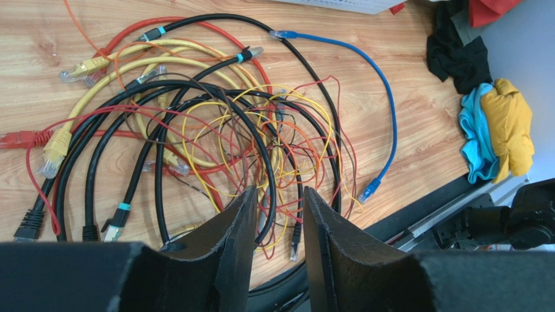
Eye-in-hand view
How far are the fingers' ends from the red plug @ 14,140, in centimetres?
22.9 centimetres.
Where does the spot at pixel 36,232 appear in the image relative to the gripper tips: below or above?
Below.
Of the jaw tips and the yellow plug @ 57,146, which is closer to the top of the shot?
The yellow plug @ 57,146.
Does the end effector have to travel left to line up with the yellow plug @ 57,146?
Yes.
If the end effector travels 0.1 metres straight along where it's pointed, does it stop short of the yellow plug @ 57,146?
No.
